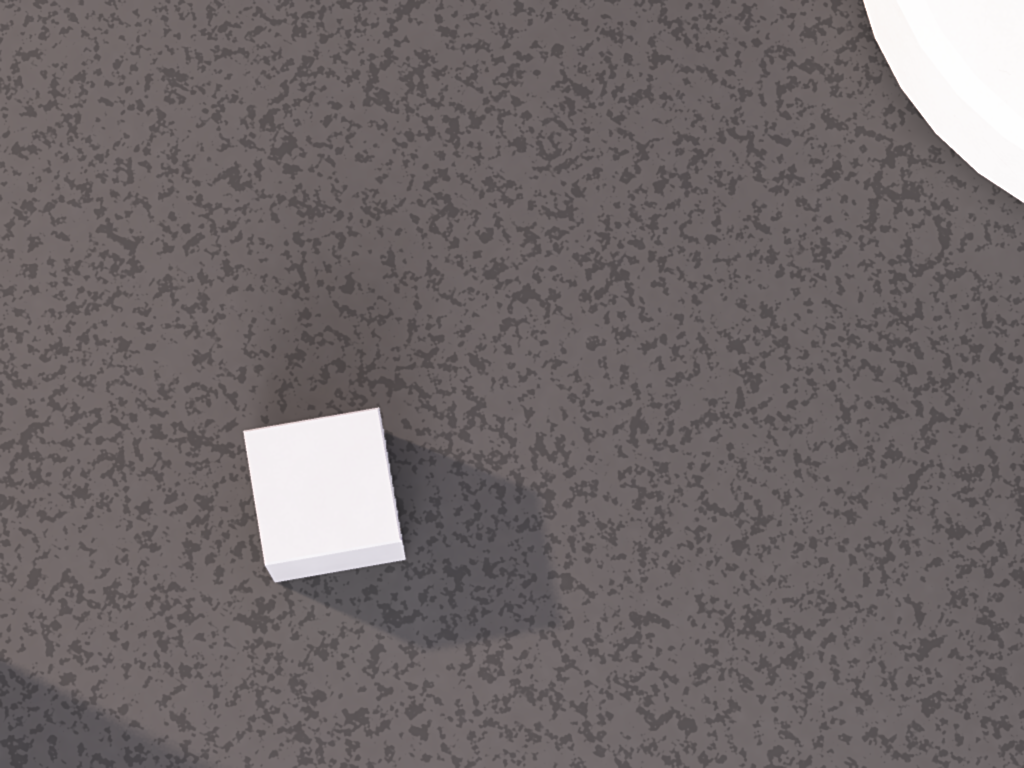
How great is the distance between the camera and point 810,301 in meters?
0.58

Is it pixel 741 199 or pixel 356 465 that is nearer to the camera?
pixel 356 465

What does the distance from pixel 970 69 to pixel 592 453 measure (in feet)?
0.36

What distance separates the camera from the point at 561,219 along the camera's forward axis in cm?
57.9

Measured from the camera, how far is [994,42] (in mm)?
551

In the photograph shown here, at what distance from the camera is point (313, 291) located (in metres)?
0.58

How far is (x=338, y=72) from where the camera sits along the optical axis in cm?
58.5

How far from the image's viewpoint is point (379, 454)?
541 mm

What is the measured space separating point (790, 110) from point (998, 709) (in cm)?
13.3

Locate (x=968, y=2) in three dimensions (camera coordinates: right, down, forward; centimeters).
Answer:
(9.2, -7.7, 55.3)

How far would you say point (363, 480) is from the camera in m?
0.54

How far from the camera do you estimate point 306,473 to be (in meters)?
0.54

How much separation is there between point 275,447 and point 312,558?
0.02 meters

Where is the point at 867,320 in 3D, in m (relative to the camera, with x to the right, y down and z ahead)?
(0.075, -0.013, 0.576)

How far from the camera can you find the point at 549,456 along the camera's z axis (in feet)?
1.87

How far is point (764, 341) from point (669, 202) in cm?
3.6

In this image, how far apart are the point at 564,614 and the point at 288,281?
9.1 cm

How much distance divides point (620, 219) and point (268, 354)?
0.260 ft

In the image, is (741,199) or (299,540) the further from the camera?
(741,199)

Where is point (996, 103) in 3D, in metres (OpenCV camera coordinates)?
(0.097, -0.056, 0.550)
